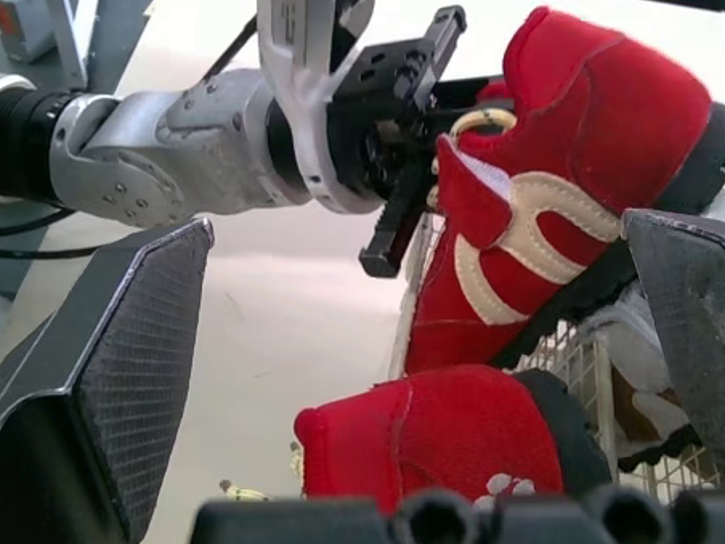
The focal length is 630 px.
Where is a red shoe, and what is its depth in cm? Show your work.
Location: (488, 434)
Edges: (303, 453), (585, 424)
Apparent size = sqrt((585 - 303)**2 + (453 - 424)**2) = 283 px
Real size ~ 6.9 cm
Distance from the camera = focal length * real size / apparent size = 630 * 6.9 / 283 = 15.4 cm
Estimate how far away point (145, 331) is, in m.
0.076
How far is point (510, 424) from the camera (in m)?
0.147
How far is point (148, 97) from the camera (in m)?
0.291
